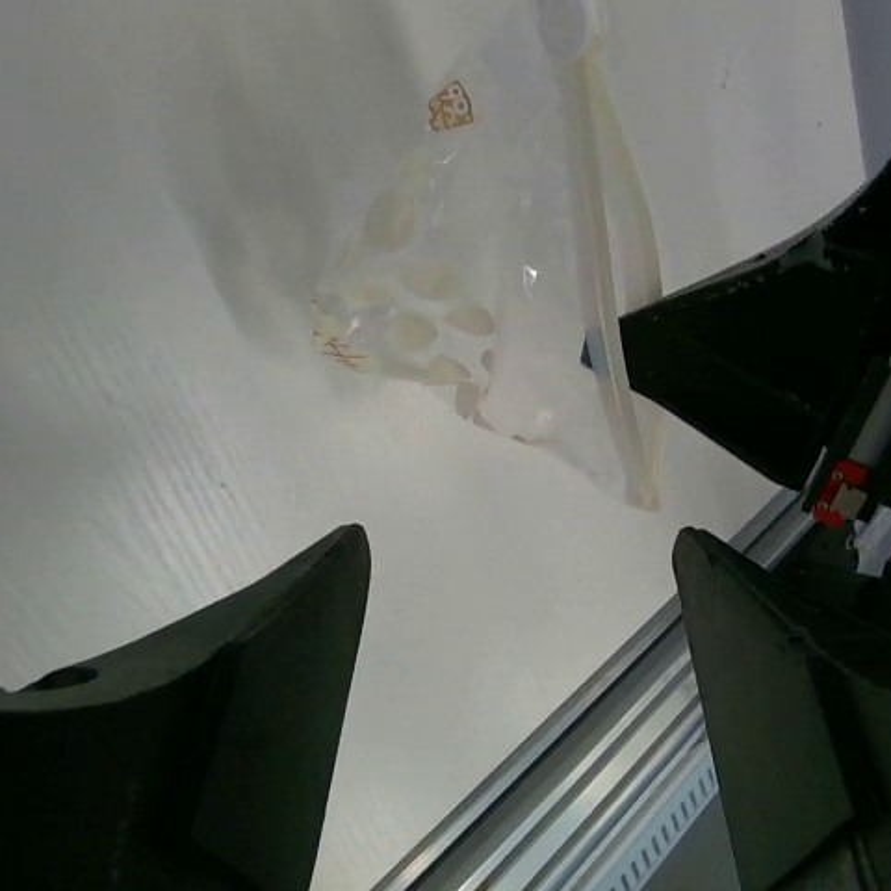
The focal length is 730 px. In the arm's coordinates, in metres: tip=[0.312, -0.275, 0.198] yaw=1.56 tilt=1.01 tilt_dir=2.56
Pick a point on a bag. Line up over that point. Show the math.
Bag: at (535, 286)
Where the gripper would land: (224, 471)
Offset right in the image ≈ 0.047 m
Offset up in the image ≈ 0.064 m
Image right, in the arm's axes = (cos(yaw), sin(yaw)) = (cos(1.56), sin(1.56)) = (0.011, 1.000)
Image up, in the arm's axes = (-sin(yaw), cos(yaw)) = (-1.000, 0.011)
Move = offset right × image right + offset up × image up = 0.047 × (0.011, 1.000) + 0.064 × (-1.000, 0.011) = (-0.063, 0.048) m
Target = tip + move = (0.312, -0.275) + (-0.063, 0.048) = (0.249, -0.227) m
Length of the move = √((-0.063)² + 0.048²) = 0.079 m
Lined up to begin with (within 0.02 m)? 0.079 ≥ 0.02, so no
